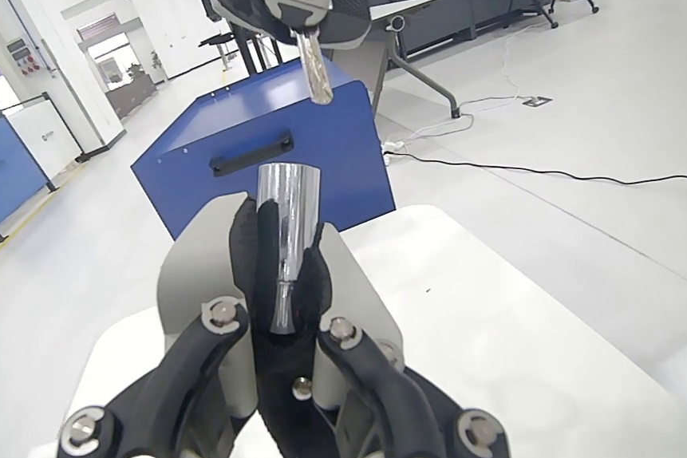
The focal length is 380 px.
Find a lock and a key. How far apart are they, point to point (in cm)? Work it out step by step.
Lock: pixel (286, 197), depth ~ 11.7 cm
Key: pixel (313, 75), depth ~ 12.8 cm
Gap across the image ~ 4.3 cm
Depth gap = 12.8 - 11.7 = 1.1 cm
Total distance = sqrt(gap across the image**2 + depth gap**2) = sqrt(4.3**2 + 1.1**2) = 4.4 cm
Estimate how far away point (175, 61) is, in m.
6.890
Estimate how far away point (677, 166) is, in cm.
136.6
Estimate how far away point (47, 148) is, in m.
5.221
